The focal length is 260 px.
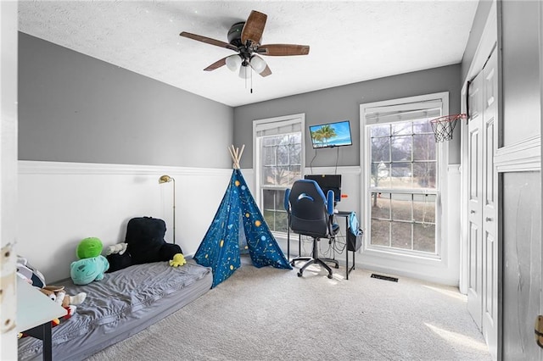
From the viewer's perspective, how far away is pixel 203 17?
6.71 ft

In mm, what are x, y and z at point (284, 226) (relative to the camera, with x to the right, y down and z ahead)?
(212, 746, 4188)

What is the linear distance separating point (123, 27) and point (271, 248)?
281 cm

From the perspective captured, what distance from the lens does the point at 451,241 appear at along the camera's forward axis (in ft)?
9.52

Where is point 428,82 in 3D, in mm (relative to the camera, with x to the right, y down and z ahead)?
(1818, -1132, 3000)

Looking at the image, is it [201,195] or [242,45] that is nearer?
[242,45]

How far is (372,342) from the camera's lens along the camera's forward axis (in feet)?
6.33

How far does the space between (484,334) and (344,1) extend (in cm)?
270

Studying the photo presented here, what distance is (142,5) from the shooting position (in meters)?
1.92

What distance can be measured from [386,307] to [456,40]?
8.36ft

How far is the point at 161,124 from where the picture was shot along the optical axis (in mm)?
3379

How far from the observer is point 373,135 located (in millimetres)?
3422

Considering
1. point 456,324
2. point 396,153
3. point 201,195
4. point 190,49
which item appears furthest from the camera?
point 201,195

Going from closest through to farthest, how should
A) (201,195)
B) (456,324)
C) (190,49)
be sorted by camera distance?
(456,324)
(190,49)
(201,195)

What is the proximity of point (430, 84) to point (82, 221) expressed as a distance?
4.06 metres

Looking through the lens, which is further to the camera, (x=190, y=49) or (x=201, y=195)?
(x=201, y=195)

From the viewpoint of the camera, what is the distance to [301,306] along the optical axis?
8.05ft

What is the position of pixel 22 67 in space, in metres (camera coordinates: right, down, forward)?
(-2.14, -0.97, 2.23)

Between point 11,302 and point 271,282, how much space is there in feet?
9.10

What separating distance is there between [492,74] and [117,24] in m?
2.80

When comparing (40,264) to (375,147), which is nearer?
(40,264)

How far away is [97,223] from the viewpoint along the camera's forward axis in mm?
2734

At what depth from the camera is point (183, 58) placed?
9.02 ft
